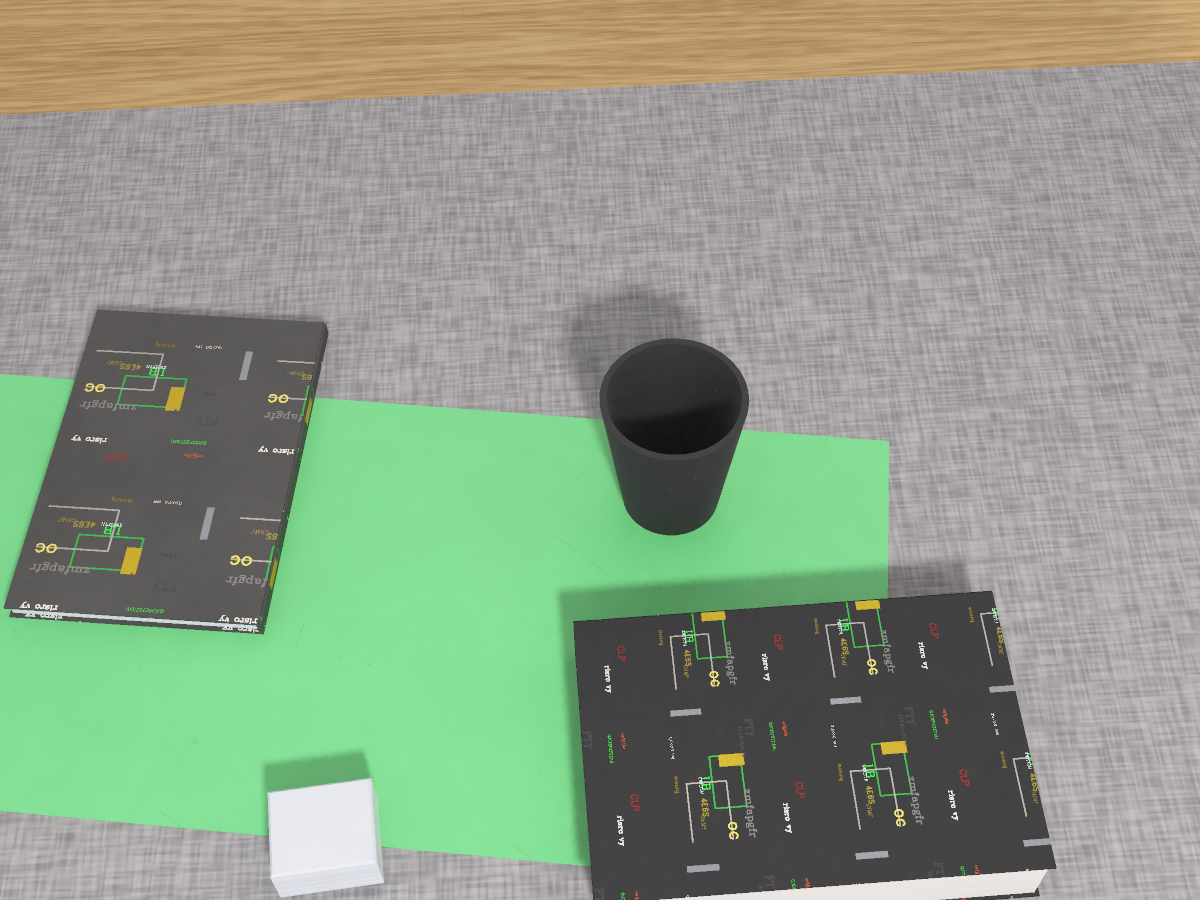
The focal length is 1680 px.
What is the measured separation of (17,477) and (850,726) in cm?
41.2

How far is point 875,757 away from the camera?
686 mm

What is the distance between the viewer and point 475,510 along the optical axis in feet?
2.604

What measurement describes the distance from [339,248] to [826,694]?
1.186 ft

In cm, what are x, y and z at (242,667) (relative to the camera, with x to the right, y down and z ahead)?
(-15.9, 9.7, 75.0)

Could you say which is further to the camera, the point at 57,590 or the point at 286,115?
the point at 286,115

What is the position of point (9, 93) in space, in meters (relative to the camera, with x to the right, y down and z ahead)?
(-0.775, -0.468, 2.208)

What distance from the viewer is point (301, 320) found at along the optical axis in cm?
85.9

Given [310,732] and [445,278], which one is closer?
[310,732]

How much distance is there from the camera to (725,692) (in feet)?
2.306

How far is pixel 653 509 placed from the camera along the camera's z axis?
0.762 metres

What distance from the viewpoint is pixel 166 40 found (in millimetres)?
2260

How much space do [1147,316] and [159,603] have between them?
1.653 ft

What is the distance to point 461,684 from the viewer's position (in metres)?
0.744

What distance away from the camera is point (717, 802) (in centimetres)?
67.6

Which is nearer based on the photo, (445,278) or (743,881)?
(743,881)

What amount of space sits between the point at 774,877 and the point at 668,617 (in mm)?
121
